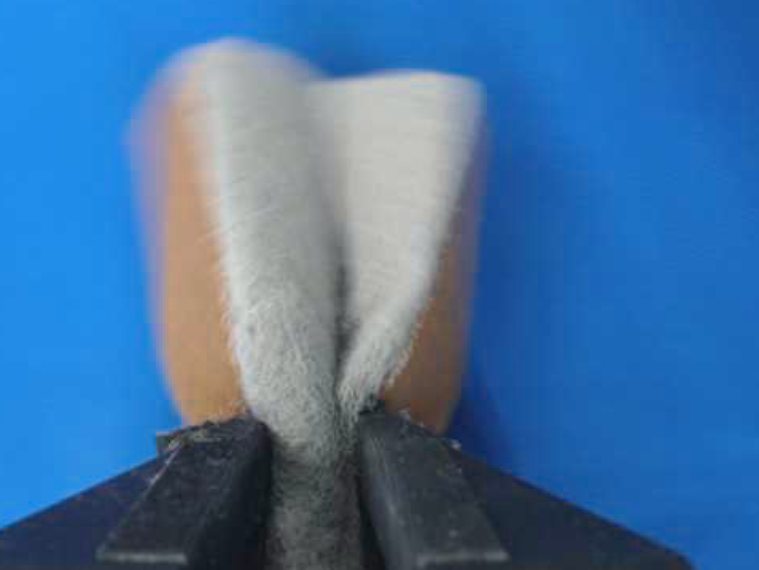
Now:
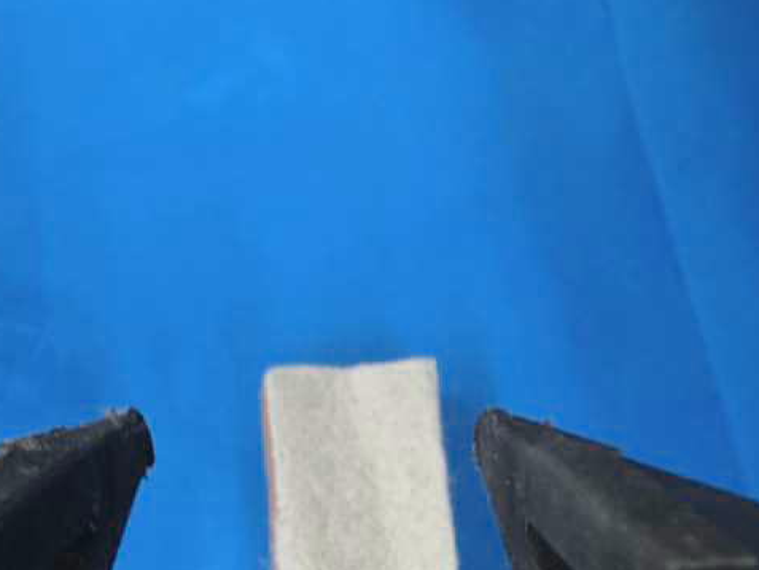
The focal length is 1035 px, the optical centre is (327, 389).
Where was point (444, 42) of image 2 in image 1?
out of view
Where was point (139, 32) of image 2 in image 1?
out of view
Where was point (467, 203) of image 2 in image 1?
out of view
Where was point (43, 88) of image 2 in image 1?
out of view
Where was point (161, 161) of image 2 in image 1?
out of view
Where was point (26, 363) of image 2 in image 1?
out of view
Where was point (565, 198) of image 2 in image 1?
out of view
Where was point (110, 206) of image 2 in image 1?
out of view
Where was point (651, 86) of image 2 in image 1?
out of view
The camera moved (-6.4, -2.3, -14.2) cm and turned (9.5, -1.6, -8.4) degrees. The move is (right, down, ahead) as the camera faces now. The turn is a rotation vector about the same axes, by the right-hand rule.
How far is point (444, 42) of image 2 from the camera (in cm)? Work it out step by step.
Same point in image 1: out of view, so can't triangulate
Estimated depth ≈ 40.8 cm
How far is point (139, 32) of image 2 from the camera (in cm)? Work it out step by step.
Same point in image 1: out of view, so can't triangulate
Estimated depth ≈ 41.2 cm
